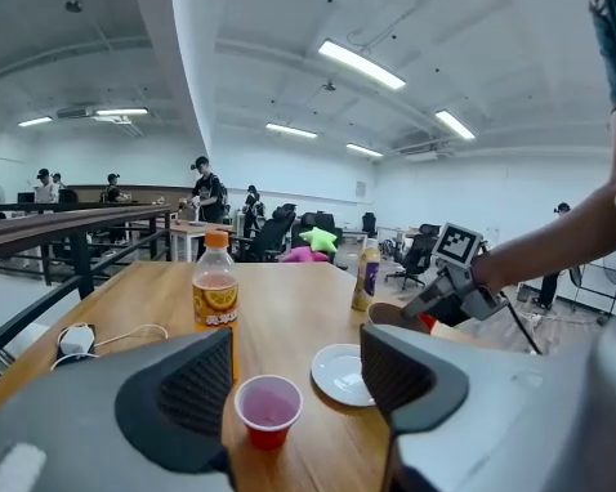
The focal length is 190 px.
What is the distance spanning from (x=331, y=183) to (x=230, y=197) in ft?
11.356

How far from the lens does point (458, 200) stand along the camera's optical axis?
4525mm

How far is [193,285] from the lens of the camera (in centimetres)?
23.0

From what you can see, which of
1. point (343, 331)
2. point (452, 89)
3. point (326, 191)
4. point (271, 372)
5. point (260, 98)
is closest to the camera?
point (271, 372)

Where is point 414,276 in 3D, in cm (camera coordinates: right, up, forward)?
(189.7, -55.3, 323.7)

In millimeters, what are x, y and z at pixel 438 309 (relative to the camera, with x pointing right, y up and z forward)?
(242, -120, 317)

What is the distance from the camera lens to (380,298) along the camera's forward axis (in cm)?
68.7

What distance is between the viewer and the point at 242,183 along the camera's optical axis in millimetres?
5530

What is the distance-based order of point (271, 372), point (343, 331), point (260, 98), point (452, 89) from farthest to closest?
point (260, 98) → point (452, 89) → point (343, 331) → point (271, 372)

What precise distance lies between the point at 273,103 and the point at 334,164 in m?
3.067

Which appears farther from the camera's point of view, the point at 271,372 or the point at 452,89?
the point at 452,89

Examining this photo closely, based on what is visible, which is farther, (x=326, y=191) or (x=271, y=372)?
(x=326, y=191)

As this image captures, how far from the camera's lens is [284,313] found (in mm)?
532

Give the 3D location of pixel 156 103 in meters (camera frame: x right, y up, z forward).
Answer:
(-3.525, 3.301, 3.153)

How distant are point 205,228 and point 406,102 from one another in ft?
15.509

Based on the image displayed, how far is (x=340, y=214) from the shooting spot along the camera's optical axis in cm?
703.6

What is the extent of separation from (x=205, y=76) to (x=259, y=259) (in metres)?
2.763

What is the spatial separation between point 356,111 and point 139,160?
6.028 metres

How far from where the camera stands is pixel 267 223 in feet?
8.178

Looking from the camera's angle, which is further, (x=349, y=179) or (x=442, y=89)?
(x=349, y=179)

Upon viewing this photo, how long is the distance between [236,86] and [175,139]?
99.95 inches

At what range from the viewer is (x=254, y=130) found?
5.043 meters

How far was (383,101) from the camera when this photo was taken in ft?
10.943
